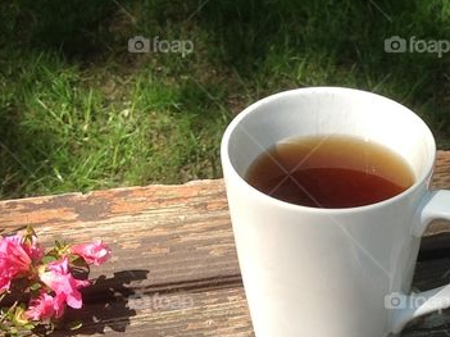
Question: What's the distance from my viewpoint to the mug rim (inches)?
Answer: 22.5 in.

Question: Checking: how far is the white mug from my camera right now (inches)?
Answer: 20.6 in.

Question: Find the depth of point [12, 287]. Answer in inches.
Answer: 23.7 in.

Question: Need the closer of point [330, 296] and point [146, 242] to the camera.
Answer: Point [330, 296].

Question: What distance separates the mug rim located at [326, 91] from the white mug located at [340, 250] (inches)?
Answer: 3.4 in.

